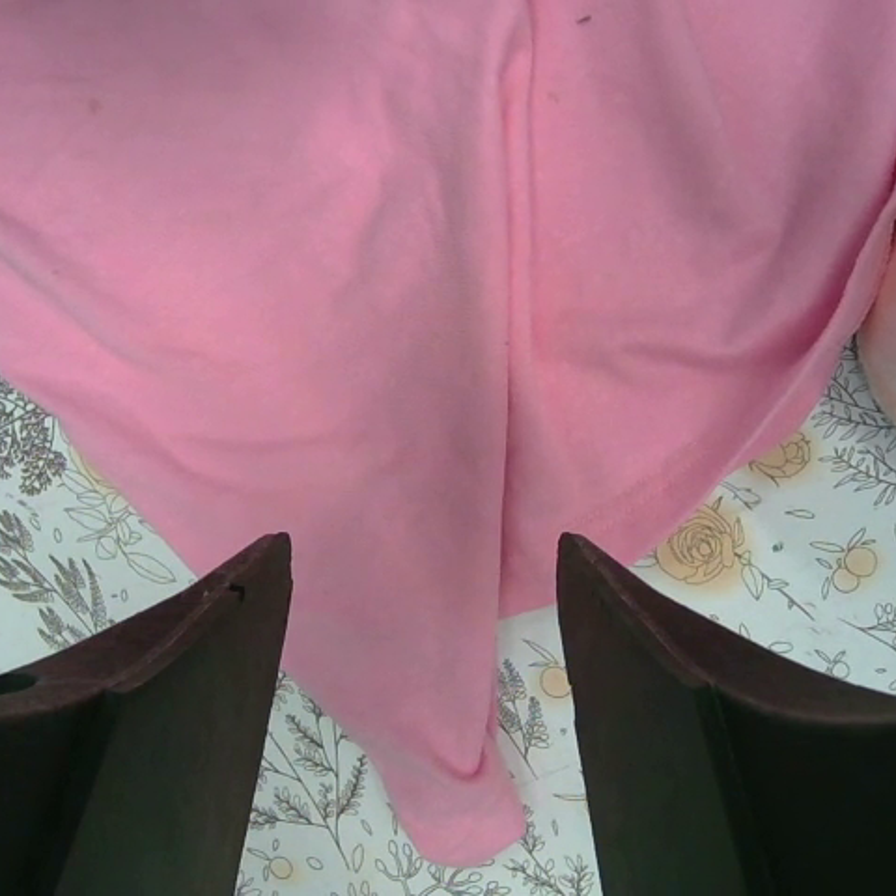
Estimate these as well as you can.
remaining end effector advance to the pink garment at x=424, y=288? 0.114 m
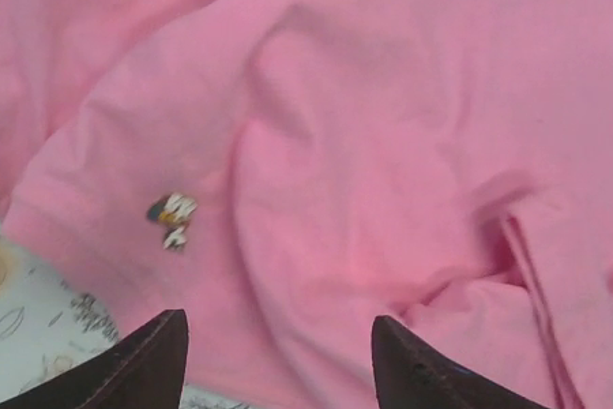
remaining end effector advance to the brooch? 0.093 m
